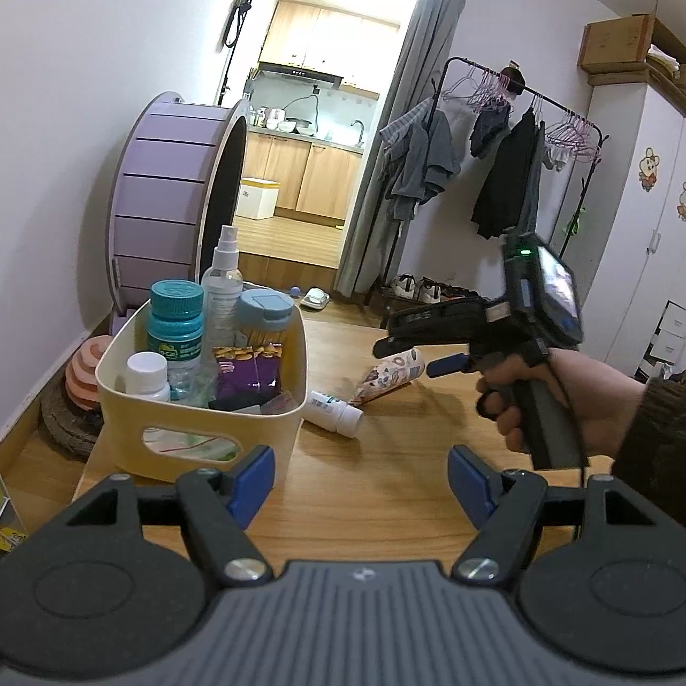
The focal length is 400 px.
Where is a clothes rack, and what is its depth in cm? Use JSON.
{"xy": [573, 223], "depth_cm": 200.1}
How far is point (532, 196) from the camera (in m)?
1.69
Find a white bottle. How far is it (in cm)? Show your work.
Pixel: (326, 411)
Edges: (326, 429), (337, 398)
Apparent span = √((337 − 326)² + (429 − 398)²) = 33 px
Actual span ≈ 2.7 cm
Depth = focal length × actual span / apparent span = 400 × 2.7 / 33 = 32.7 cm
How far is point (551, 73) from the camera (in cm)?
176.1
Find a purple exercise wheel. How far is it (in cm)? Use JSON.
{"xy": [174, 191], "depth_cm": 88.8}
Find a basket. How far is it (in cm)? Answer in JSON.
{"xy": [127, 414], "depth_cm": 19.7}
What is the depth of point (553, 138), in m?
1.75
